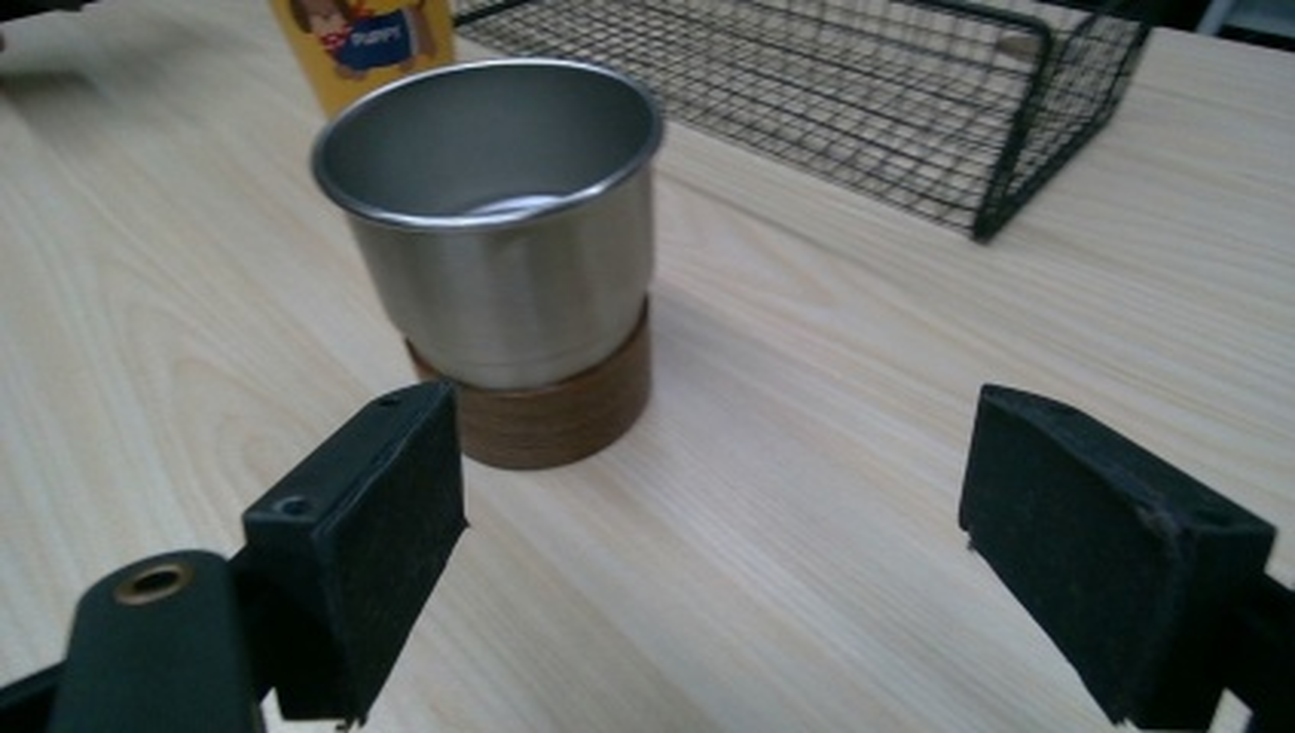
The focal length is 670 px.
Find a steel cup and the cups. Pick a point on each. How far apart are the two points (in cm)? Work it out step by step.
Steel cup: pixel (505, 230), depth ≈ 12.5 cm
Cups: pixel (505, 273), depth ≈ 13.3 cm
Gap in the image plane ≈ 0.7 cm
Depth gap = 13.3 − 12.5 = 0.8 cm
Distance = √(gap in the image plane² + depth gap²) = √(0.7² + 0.8²) = 1.1 cm
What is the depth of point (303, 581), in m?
0.063
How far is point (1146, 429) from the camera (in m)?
0.187
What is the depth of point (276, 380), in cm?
21.3
